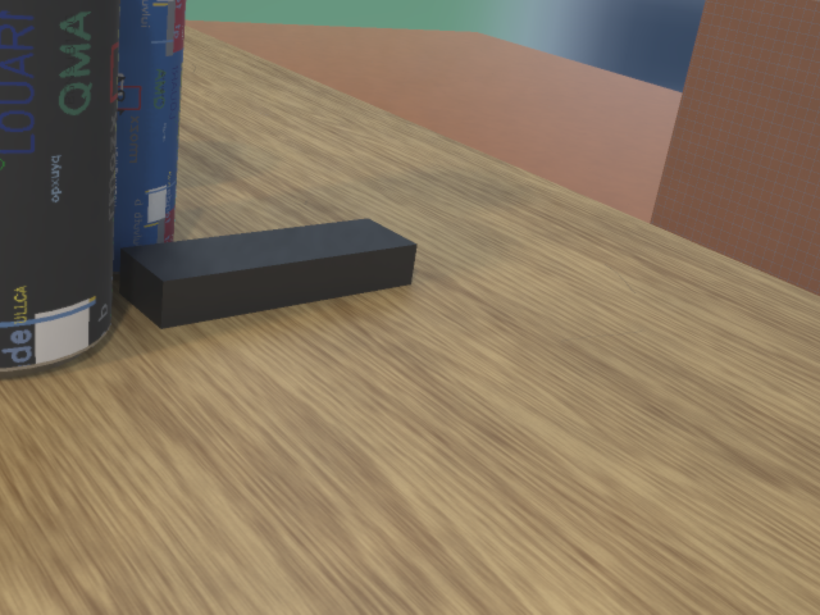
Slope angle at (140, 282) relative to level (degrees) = 90
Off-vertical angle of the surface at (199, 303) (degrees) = 0
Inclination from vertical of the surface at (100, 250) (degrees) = 0
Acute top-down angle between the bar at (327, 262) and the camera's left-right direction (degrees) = 40
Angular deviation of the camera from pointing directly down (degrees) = 67
